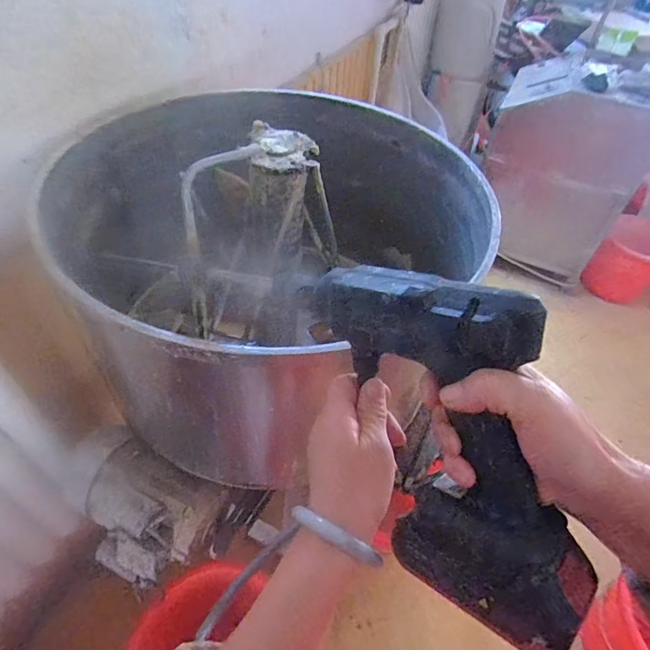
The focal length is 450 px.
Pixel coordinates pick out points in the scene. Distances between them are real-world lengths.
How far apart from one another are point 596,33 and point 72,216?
2.297 meters

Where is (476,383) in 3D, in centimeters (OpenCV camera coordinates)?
(8.3, 3.2, 24.5)

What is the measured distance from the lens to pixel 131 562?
72.1 cm

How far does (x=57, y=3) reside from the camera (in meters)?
0.690

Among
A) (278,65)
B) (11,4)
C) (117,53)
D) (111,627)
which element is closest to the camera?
(11,4)

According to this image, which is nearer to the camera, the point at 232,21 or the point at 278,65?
the point at 232,21

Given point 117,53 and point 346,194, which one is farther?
point 346,194

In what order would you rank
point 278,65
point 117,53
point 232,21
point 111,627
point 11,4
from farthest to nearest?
point 278,65 > point 232,21 > point 111,627 > point 117,53 > point 11,4

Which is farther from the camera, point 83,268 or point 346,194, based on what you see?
point 346,194

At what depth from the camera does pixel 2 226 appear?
70.1 centimetres

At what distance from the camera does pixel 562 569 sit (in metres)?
0.251

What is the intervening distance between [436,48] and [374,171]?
1658 mm

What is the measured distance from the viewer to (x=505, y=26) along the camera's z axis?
7.134 feet

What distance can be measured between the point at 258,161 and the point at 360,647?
1.082m

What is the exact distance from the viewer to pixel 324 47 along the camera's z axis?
1.422 meters

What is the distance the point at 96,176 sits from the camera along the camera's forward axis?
755mm

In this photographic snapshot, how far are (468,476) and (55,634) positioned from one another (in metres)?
1.022

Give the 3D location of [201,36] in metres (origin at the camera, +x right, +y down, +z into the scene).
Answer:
(-0.276, -0.642, 0.991)

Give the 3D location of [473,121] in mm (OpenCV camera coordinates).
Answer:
(766, -1054, 2320)

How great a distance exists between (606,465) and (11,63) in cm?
88.3

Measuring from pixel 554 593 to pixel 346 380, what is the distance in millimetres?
175

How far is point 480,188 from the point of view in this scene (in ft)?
2.409

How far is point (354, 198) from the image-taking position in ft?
3.454
